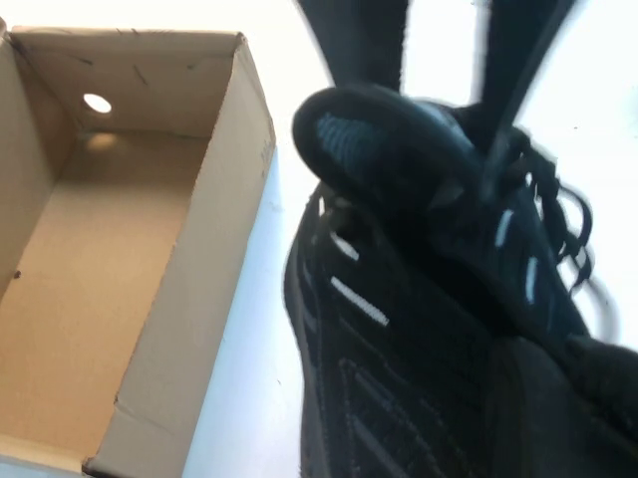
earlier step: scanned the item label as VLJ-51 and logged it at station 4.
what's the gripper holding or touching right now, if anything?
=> it looks like it's holding a dark shoe by the opening.
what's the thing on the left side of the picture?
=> an open, empty cardboard box
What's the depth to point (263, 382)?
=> Point (263, 382) is at a depth of 45.2 centimetres.
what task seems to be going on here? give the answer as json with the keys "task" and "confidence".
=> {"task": "putting a shoe into a box", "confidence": "medium"}
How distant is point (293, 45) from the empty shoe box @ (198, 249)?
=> Between the empty shoe box @ (198, 249) and point (293, 45), the distance is 29.8 centimetres.
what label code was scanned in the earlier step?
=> VLJ-51
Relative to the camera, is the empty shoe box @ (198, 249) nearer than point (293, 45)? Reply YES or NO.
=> YES.
